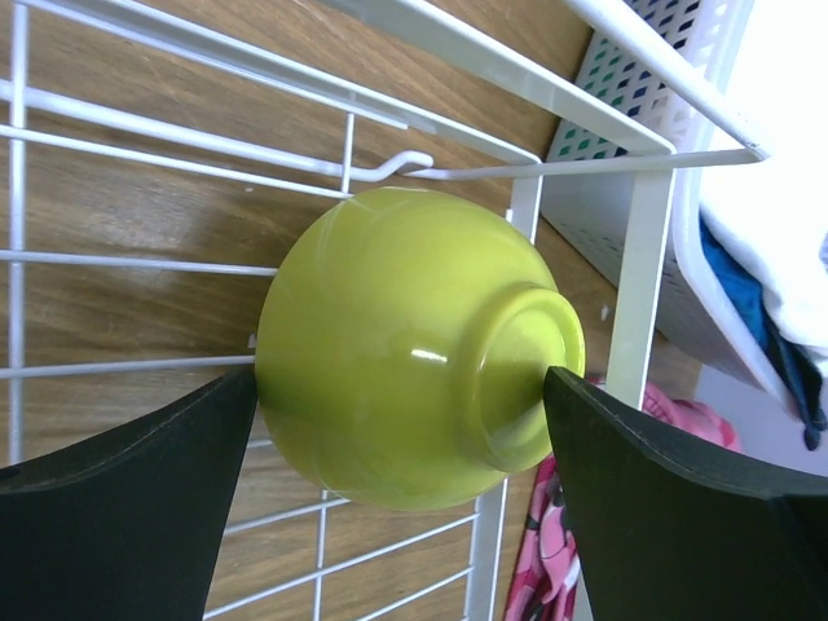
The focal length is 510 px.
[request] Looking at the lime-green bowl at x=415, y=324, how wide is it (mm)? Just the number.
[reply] 82
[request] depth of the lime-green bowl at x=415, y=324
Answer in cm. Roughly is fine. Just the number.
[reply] 12
